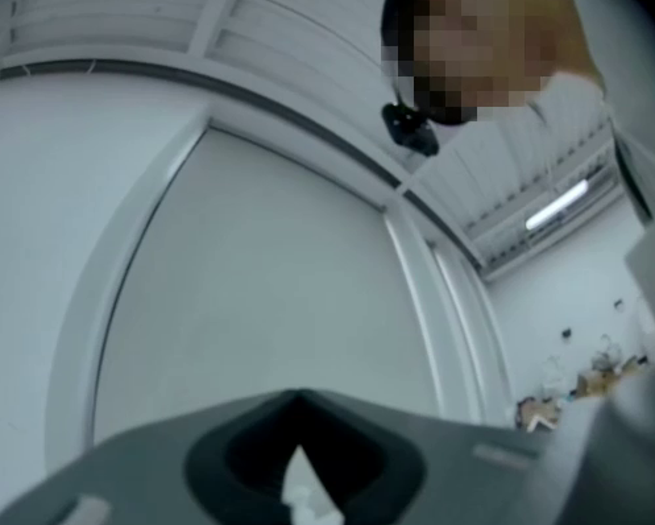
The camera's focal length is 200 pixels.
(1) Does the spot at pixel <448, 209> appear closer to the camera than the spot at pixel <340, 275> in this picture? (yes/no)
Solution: No.
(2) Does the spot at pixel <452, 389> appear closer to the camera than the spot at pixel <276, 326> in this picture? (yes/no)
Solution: No.
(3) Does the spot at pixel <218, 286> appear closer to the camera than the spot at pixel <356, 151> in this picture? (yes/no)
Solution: Yes.
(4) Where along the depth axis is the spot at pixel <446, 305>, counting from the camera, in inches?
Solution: 47.8 inches.
